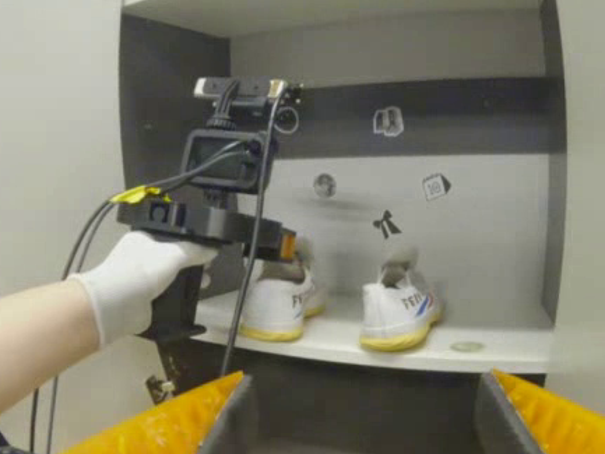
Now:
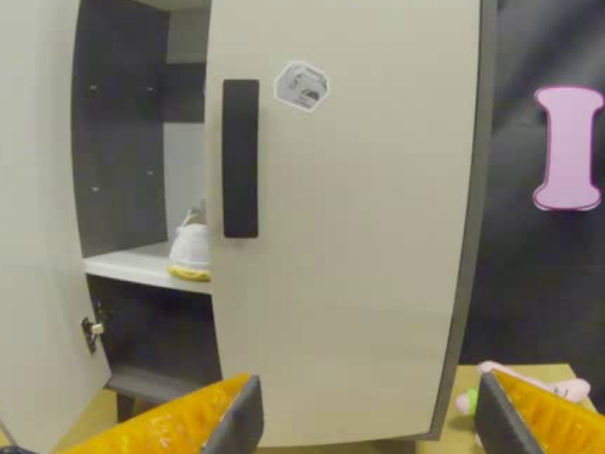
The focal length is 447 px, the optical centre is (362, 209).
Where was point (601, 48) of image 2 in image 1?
out of view
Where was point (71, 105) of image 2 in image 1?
[120, 148]
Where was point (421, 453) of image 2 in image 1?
out of view
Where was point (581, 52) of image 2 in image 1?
out of view
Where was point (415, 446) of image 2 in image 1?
out of view
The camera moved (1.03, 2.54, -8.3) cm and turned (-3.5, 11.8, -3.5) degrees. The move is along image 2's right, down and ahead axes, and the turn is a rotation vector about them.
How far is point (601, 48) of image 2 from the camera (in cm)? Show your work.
Same point in image 1: out of view, so can't triangulate
Estimated depth ≈ 85.6 cm
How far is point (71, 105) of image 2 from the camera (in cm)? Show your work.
Same point in image 1: (120, 148)
Lens distortion: too large to triangulate
Estimated depth ≈ 47.2 cm
